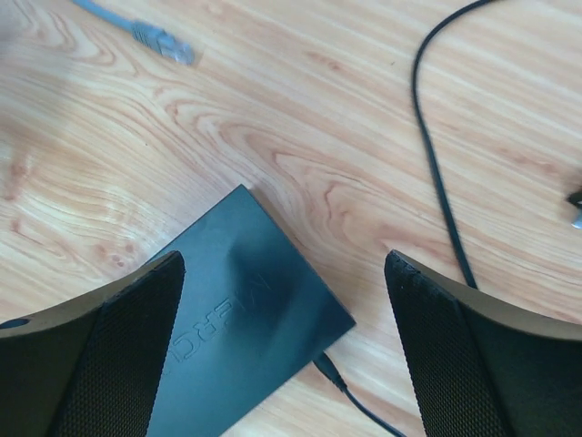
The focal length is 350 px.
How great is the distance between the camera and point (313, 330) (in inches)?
7.44

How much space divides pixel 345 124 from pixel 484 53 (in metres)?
0.097

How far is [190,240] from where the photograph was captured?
0.639ft

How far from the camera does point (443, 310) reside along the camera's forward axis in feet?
0.321

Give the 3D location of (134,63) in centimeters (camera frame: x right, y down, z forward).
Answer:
(-10.1, -10.1, 23.0)

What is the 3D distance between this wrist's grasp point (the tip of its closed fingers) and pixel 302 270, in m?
0.044

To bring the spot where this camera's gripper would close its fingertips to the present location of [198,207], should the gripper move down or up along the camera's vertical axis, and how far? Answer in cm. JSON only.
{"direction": "up", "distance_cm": 2.6}

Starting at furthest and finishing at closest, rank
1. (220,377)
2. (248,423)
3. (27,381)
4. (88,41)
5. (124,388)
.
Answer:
1. (88,41)
2. (248,423)
3. (220,377)
4. (124,388)
5. (27,381)

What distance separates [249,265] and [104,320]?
109 millimetres

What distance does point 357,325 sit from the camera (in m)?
0.210

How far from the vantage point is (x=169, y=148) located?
0.224 metres

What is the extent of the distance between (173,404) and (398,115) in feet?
0.698

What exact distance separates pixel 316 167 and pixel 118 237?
0.133 m

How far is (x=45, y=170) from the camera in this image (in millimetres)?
228

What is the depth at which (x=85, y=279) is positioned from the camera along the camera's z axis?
8.73 inches

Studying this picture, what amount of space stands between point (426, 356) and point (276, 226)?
0.105 m

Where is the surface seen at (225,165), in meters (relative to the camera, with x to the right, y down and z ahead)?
(-0.039, -0.032, 0.222)

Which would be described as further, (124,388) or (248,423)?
(248,423)

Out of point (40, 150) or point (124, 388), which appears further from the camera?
point (40, 150)

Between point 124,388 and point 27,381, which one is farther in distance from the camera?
point 124,388

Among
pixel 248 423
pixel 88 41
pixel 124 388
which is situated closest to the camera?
pixel 124 388

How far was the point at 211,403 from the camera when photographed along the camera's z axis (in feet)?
0.620

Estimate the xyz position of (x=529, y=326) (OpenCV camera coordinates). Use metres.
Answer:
(0.052, 0.024, 0.075)

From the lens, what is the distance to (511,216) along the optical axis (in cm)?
20.9

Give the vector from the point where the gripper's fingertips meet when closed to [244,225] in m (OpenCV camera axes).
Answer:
(-0.022, -0.016, 0.045)

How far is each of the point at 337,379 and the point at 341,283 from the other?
0.056 meters

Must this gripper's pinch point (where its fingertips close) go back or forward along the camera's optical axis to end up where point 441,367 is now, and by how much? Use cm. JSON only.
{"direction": "back", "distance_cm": 5.0}
